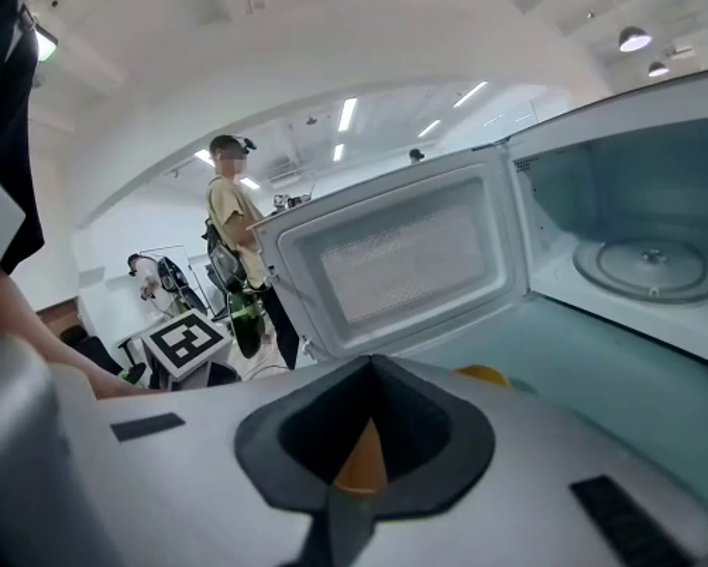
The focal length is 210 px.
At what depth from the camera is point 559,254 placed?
10.26 inches

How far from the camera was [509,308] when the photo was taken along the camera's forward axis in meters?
0.288

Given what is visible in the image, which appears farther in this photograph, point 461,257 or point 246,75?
point 246,75

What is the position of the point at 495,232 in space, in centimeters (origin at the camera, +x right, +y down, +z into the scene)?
(19.7, -6.8, 25.4)

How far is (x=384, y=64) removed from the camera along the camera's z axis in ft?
5.073

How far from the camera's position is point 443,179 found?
0.233 m

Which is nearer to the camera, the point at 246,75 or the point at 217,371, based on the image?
the point at 217,371

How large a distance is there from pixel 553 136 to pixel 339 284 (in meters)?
0.320

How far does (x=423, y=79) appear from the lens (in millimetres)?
1703

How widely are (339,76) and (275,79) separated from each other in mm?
625

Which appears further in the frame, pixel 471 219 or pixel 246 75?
pixel 246 75

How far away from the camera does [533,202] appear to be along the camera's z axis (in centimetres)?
23.7

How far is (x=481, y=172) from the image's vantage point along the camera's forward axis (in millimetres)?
228

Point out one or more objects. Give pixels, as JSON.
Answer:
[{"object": "person", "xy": [236, 244]}]

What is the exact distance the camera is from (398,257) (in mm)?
276

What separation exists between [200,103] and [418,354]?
2.662m

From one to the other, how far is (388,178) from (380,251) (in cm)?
9.4

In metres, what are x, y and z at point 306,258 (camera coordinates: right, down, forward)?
(-0.061, -0.031, 0.271)
